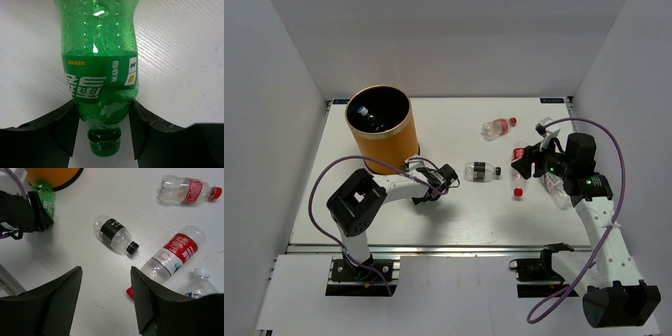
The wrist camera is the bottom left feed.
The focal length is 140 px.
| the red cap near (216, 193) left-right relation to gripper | Right. |
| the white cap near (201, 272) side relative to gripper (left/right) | Right. |
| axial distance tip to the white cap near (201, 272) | 8.0 cm. |
